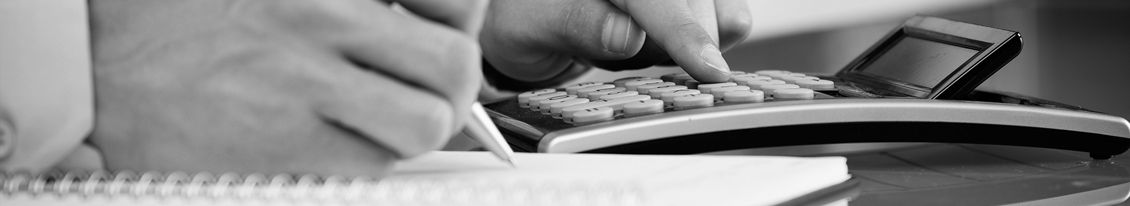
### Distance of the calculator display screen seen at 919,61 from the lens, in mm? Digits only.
482

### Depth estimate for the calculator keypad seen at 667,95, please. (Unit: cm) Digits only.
43.6

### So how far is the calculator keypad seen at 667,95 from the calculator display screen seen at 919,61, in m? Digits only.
0.101

